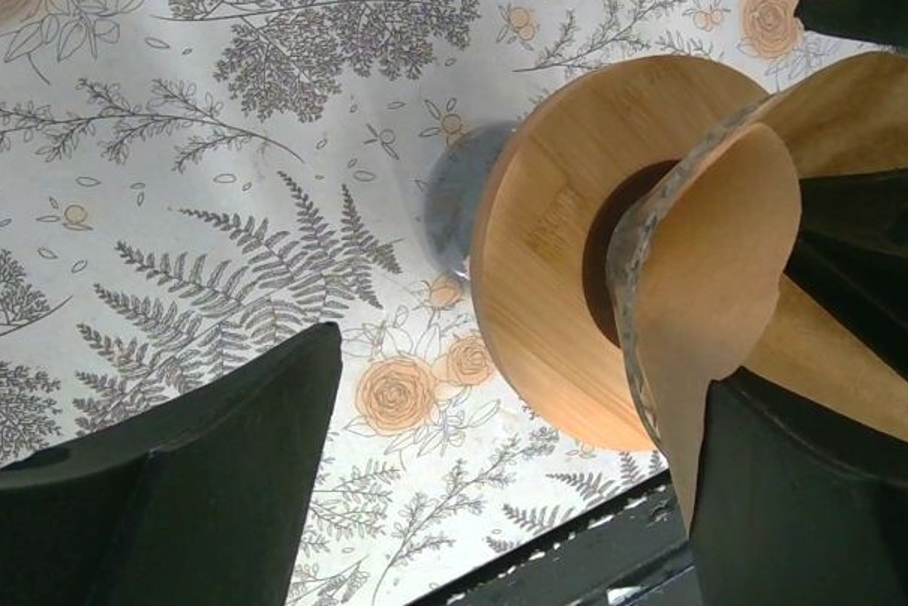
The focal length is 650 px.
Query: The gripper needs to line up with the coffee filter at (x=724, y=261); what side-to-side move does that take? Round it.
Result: 0.05 m to the right
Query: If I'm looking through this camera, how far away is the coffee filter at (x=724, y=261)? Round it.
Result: 0.13 m
